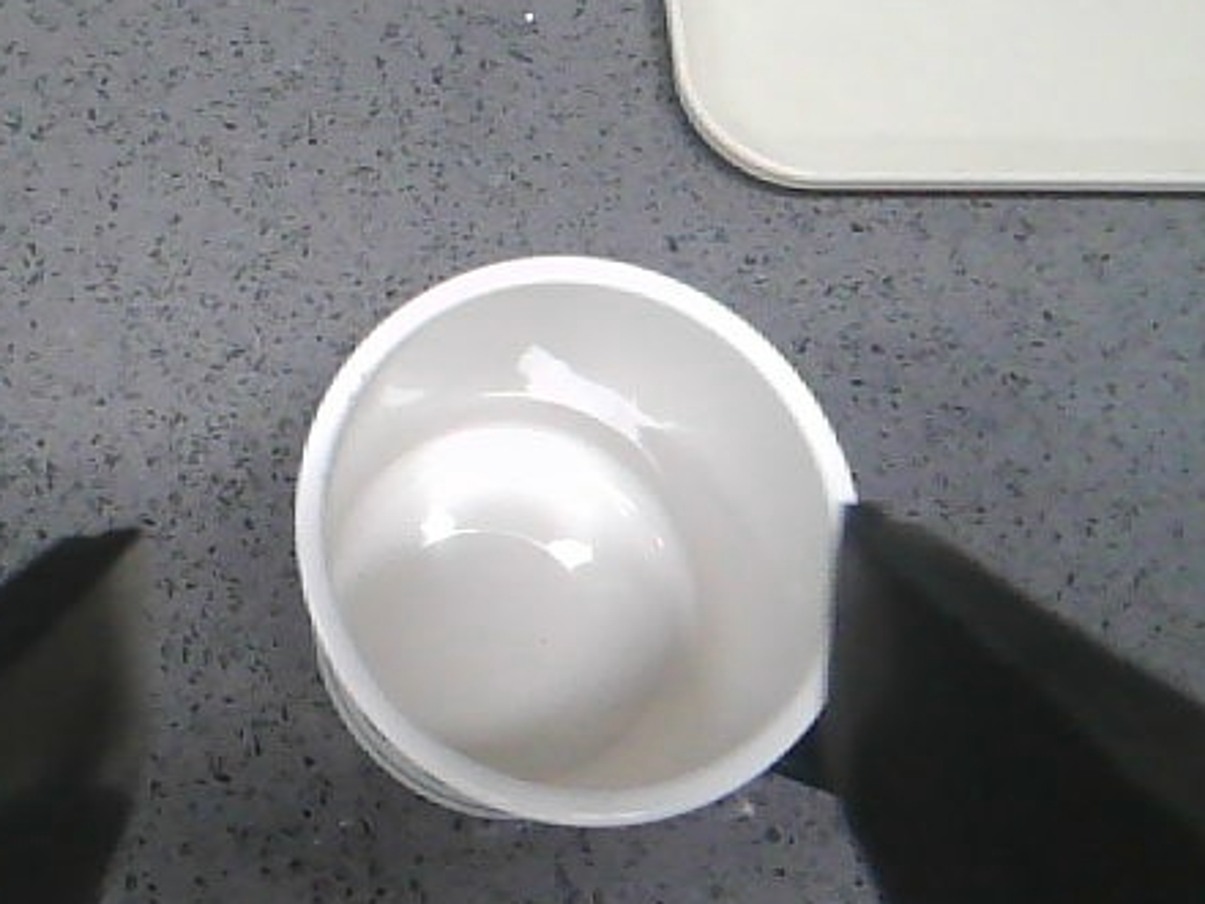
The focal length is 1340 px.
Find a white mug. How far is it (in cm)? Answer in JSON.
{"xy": [572, 498], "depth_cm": 30.5}
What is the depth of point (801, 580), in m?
0.24
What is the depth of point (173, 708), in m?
0.28
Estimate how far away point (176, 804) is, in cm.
27.2
